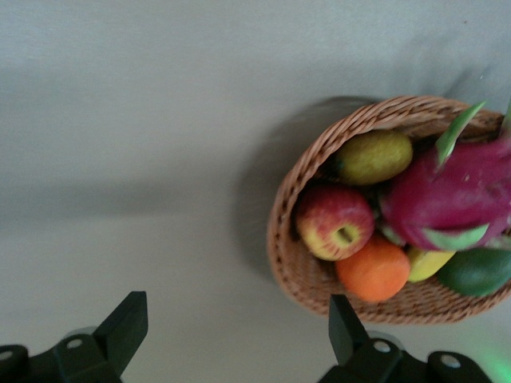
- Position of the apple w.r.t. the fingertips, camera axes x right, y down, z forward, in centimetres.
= [7.7, -4.0, 10.6]
